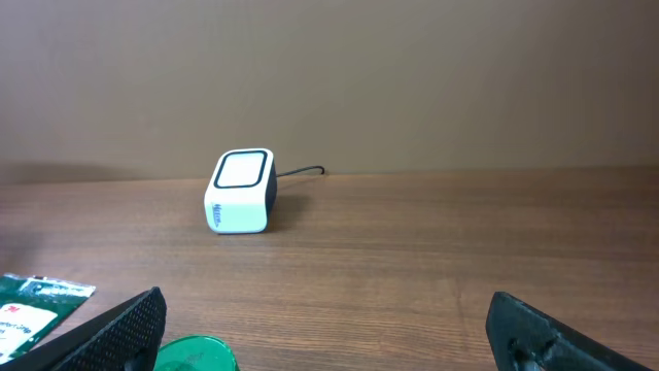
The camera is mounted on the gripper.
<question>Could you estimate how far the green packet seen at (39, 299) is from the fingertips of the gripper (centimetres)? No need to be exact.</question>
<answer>45 cm</answer>
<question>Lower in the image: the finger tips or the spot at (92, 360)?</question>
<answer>the spot at (92, 360)</answer>
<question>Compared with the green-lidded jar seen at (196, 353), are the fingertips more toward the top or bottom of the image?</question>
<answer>top</answer>
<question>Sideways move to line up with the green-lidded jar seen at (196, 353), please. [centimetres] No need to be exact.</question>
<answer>8 cm left</answer>
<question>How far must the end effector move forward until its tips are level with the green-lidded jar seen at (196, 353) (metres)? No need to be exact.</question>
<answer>0.07 m</answer>
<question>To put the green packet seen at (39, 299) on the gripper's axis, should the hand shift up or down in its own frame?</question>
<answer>down</answer>
